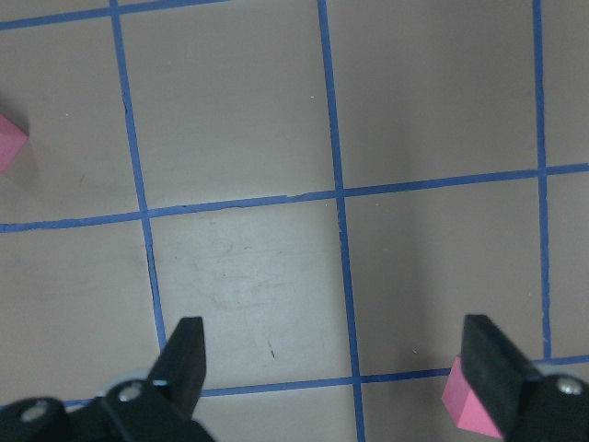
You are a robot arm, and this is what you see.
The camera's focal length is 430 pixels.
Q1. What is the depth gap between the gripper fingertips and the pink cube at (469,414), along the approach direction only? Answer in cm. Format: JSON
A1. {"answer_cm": 28.4}

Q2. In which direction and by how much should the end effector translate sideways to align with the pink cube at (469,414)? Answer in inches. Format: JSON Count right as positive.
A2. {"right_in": 6.7}

